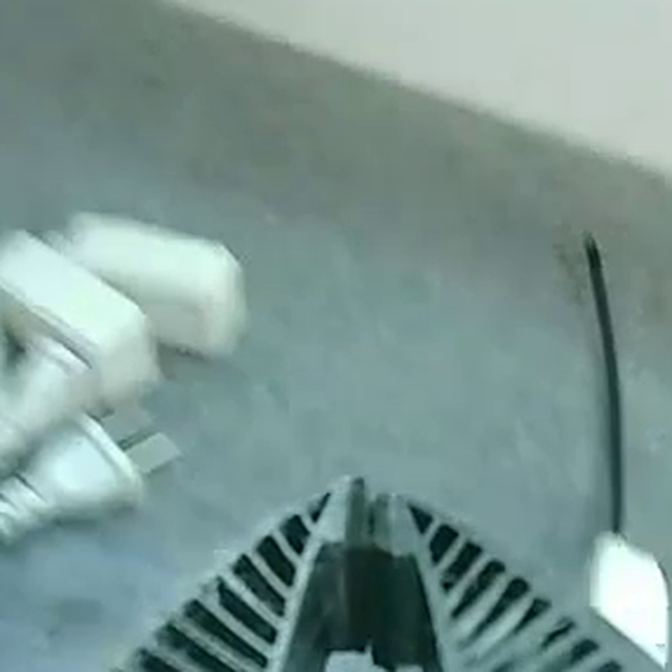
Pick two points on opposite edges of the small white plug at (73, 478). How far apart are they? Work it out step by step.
Actual size: about 2.4 cm
Edges: (60, 431), (84, 517)
Apparent size = sqrt((84 - 60)^2 + (517 - 431)^2) = 89 px
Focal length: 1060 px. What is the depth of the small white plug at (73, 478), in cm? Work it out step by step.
Distance from the camera = focal length * actual size / apparent size = 1060 * 2.4 / 89 = 28.6 cm
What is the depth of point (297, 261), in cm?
36.6
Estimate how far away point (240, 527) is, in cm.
29.6
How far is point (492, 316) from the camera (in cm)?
37.0
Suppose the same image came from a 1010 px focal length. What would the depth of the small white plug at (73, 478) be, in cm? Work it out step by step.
Distance from the camera = focal length * actual size / apparent size = 1010 * 2.4 / 89 = 27.2 cm
